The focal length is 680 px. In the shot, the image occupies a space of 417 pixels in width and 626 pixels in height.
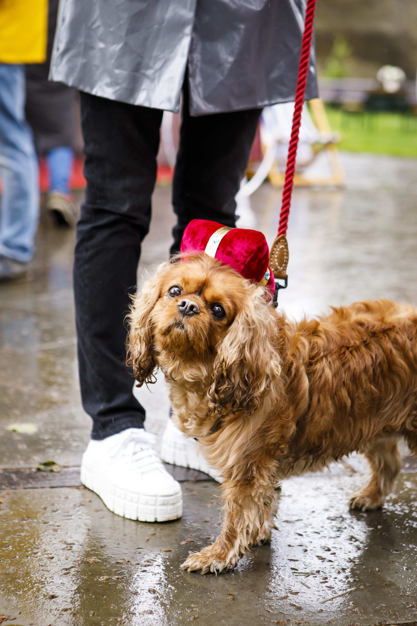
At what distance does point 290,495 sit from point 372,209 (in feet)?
20.7

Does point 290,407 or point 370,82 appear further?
point 370,82

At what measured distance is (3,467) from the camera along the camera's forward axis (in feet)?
8.41

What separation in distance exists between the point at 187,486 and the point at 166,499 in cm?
29

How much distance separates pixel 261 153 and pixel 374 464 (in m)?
8.62

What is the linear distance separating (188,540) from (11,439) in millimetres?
984

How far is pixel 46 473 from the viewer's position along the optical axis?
8.32ft

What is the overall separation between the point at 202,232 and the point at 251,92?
24.1 inches

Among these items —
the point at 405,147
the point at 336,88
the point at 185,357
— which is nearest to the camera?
the point at 185,357

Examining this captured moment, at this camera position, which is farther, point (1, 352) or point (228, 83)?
point (1, 352)

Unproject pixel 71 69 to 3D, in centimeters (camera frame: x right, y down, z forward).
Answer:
(-46, -82, 227)

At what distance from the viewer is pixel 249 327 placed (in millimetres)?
1861

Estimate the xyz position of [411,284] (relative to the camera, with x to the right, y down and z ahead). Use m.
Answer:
(1.54, -0.21, 5.14)

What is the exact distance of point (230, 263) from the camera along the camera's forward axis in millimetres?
1970

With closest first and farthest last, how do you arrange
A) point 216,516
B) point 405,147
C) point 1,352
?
1. point 216,516
2. point 1,352
3. point 405,147

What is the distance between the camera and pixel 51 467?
2.58 meters

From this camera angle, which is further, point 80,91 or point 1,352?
point 1,352

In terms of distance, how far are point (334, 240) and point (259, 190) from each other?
9.67ft

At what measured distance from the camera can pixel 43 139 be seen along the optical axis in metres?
6.66

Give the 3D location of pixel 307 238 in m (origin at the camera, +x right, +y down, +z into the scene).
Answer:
(0.98, -0.74, 6.70)

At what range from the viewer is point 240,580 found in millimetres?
1989

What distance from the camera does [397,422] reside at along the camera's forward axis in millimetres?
2217

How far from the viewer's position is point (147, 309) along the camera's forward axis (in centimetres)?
206
